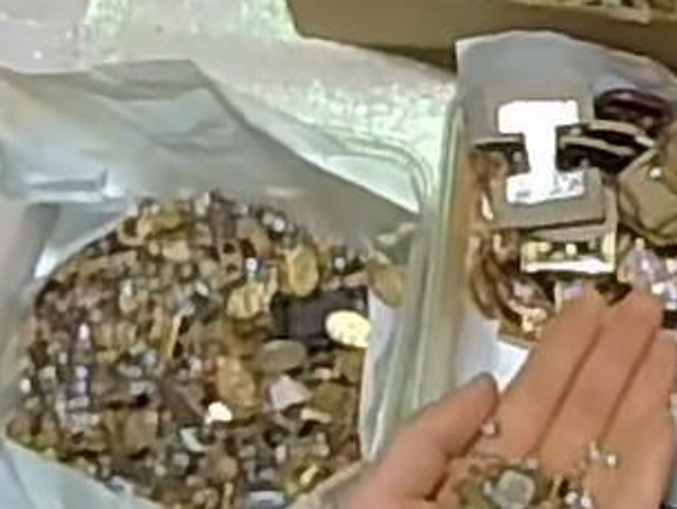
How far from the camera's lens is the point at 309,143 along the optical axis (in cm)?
50.4

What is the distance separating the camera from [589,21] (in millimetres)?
508

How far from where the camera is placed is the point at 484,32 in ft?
1.718

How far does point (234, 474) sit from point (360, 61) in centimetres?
18.3

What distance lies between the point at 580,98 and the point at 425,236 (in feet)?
0.238

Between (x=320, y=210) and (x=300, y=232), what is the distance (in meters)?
0.012

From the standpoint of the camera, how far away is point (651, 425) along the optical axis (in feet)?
1.382

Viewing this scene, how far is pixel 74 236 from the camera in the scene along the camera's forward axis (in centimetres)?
59.1

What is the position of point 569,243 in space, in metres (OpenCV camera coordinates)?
(0.083, -0.004, 0.537)

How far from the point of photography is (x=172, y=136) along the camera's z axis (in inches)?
21.90

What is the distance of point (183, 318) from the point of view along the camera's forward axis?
55.3 cm

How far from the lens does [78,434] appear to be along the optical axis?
565 mm

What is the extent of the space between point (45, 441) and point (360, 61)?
0.639 ft

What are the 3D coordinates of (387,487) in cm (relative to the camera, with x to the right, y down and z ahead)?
(1.4, 6.4, 42.2)

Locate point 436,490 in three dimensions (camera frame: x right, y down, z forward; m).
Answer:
(0.028, 0.066, 0.430)

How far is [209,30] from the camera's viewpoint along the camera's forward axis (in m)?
0.644
